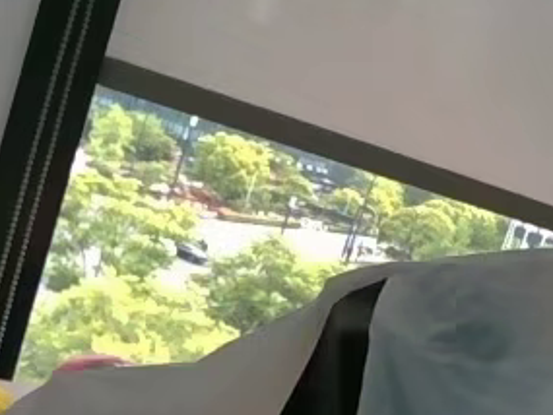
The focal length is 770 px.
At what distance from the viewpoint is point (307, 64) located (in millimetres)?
833

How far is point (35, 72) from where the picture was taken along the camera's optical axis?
28.36 inches

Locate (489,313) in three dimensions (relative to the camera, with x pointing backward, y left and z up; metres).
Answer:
(-0.074, -0.021, -0.010)

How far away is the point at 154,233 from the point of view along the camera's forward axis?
91.0 centimetres

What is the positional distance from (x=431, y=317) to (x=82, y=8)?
692 mm

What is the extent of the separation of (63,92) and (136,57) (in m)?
0.092

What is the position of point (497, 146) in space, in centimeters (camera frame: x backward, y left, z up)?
(-89.7, -25.9, 7.2)

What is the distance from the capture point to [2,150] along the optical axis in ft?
2.397

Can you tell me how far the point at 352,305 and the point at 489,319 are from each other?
17mm

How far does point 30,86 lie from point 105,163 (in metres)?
0.165

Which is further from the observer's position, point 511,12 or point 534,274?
point 511,12

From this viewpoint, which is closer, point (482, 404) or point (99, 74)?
point (482, 404)

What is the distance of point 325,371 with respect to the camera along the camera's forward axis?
0.246 ft

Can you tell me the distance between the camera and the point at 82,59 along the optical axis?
73.6 cm

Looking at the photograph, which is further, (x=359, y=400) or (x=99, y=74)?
(x=99, y=74)

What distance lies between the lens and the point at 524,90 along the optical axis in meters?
0.886

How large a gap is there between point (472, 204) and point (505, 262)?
2.836 ft

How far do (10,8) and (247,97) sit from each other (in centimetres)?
24.7

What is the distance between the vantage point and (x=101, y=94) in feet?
2.666

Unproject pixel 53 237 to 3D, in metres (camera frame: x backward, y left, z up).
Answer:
(-0.806, 0.224, -0.031)

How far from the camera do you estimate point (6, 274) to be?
30.06 inches
